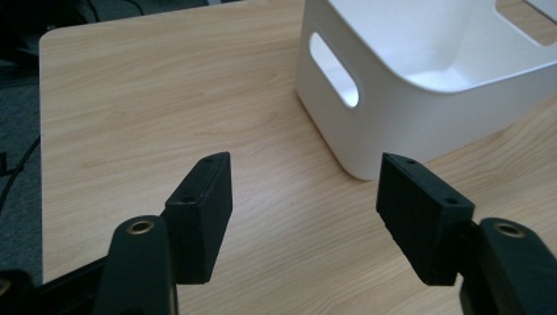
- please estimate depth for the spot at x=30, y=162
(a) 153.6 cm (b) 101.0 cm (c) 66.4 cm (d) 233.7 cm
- (b)
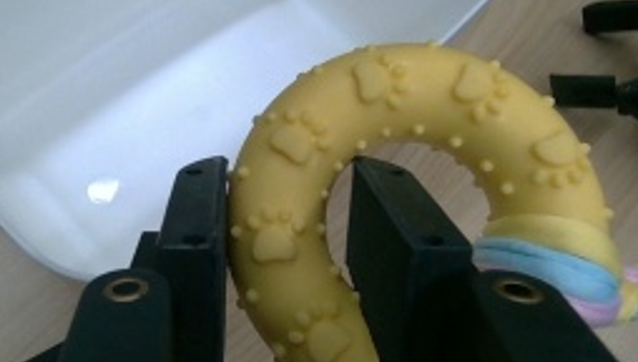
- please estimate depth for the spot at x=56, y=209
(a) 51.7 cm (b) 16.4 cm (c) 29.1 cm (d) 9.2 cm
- (c)
